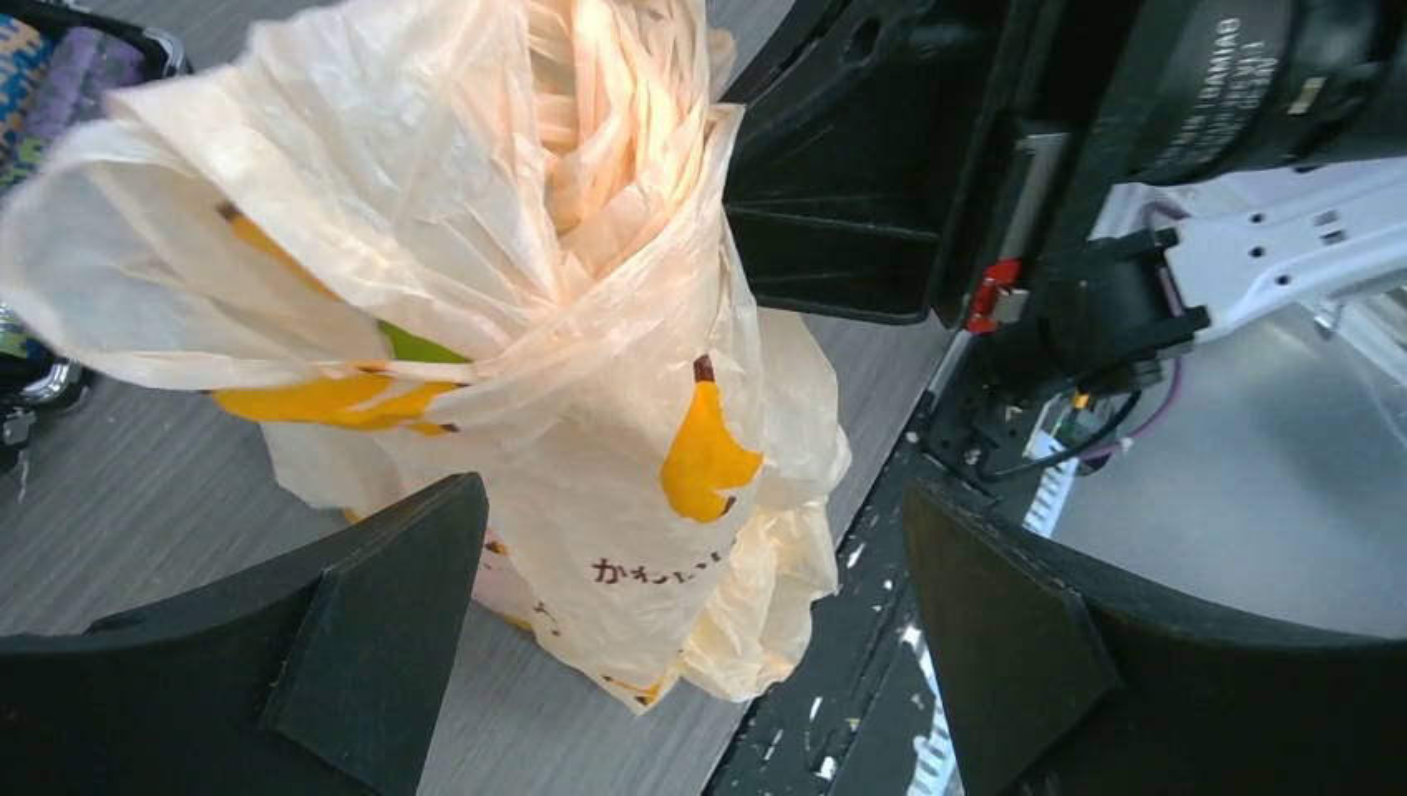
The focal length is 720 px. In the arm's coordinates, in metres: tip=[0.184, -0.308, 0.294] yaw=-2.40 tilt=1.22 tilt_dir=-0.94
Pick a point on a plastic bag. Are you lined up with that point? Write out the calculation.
Plastic bag: pixel (389, 239)
Spot straight below the gripper: (671, 500)
Offset right in the image ≈ -0.062 m
Offset up in the image ≈ 0.042 m
Image right, in the arm's axes = (cos(yaw), sin(yaw)) = (cos(-2.40), sin(-2.40)) = (-0.737, -0.675)
Image up, in the arm's axes = (-sin(yaw), cos(yaw)) = (0.675, -0.737)
Move = offset right × image right + offset up × image up = -0.062 × (-0.737, -0.675) + 0.042 × (0.675, -0.737) = (0.074, 0.011) m
Target = tip + move = (0.184, -0.308) + (0.074, 0.011) = (0.258, -0.297) m
Length of the move = √(0.074² + 0.011²) = 0.075 m
Lined up (within 0.02 m)? 0.075 ≥ 0.02, so no
